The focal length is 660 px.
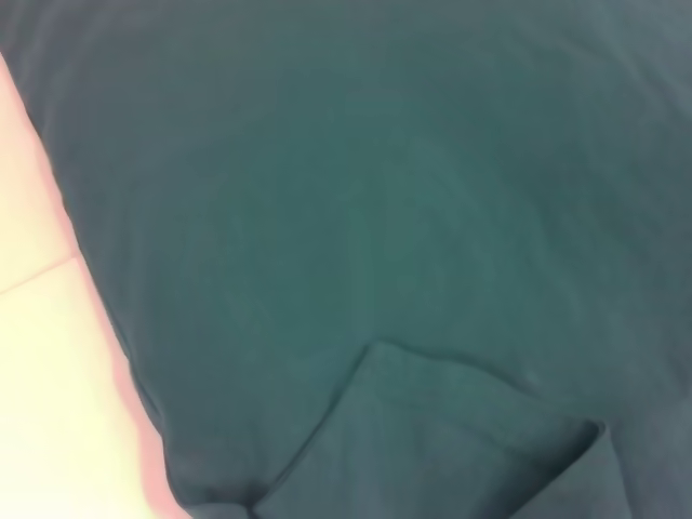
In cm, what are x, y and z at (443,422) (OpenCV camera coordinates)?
(3.8, 5.7, 23.6)

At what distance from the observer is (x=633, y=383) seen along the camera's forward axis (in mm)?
237

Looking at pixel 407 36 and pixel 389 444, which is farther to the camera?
pixel 407 36

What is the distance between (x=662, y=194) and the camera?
276 mm

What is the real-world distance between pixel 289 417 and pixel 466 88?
18.0 centimetres

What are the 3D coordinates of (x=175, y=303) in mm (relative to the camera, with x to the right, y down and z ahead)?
(-67, 17, 271)

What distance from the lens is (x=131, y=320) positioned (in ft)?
0.886

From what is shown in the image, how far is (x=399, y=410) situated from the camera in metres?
0.239

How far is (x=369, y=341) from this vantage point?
0.836ft

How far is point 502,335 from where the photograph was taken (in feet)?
0.825

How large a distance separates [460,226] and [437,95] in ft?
0.253

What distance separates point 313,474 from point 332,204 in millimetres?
117

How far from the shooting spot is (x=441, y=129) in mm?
308

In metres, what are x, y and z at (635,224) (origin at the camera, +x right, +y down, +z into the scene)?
(0.121, -0.016, 0.270)

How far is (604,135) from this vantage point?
0.970ft

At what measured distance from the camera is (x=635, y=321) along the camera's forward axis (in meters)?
0.249

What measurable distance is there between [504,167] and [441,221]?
40mm

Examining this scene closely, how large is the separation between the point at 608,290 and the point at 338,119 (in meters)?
0.144

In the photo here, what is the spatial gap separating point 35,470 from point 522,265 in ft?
0.666

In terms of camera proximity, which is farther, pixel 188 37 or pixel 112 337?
pixel 188 37

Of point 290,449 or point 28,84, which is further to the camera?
point 28,84
